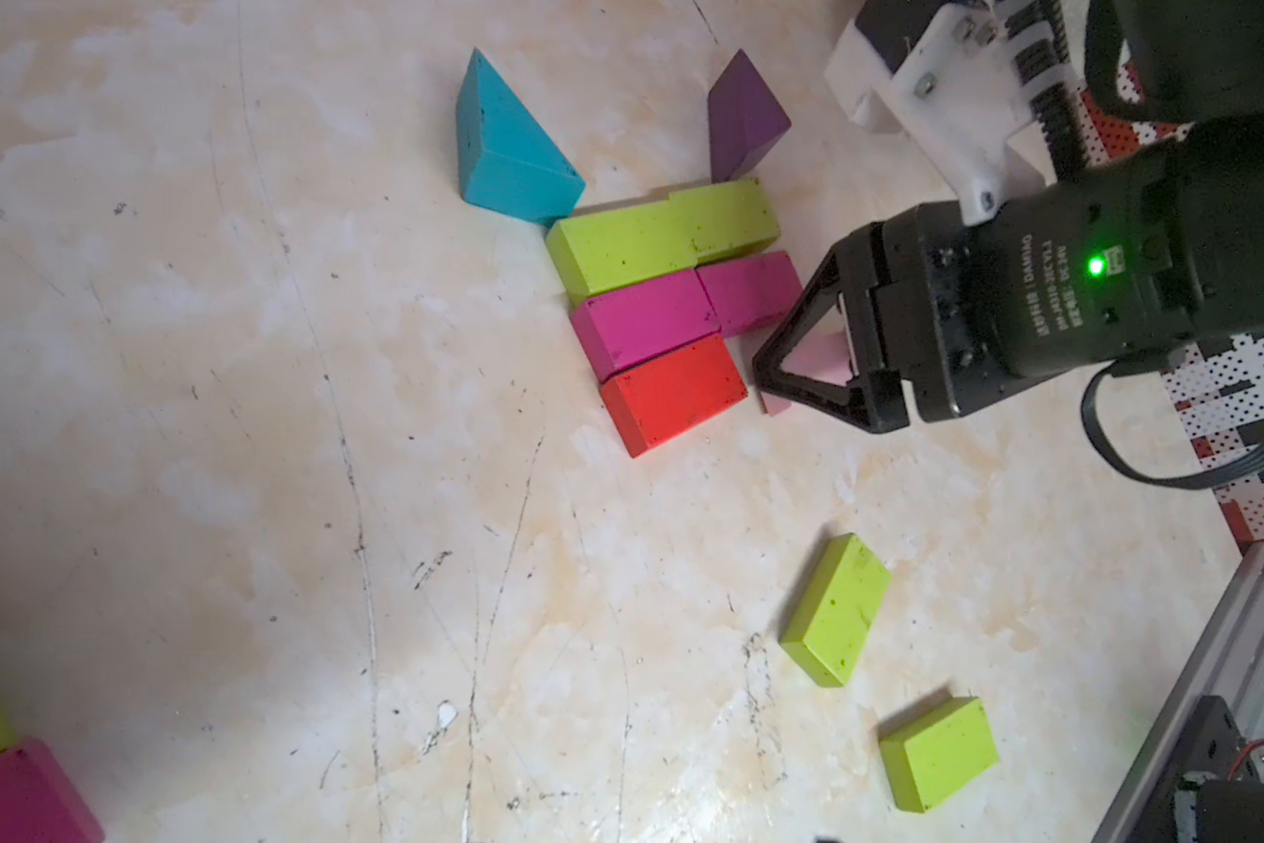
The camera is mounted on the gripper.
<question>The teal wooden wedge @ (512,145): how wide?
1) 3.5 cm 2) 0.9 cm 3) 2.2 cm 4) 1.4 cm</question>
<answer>1)</answer>
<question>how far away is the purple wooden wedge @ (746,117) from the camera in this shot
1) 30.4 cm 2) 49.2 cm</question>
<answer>1)</answer>
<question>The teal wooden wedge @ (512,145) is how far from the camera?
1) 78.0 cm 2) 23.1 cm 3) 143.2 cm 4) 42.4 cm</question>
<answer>2)</answer>
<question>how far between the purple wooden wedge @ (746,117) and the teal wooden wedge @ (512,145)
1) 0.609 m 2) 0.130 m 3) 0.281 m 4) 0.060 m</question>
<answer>2)</answer>
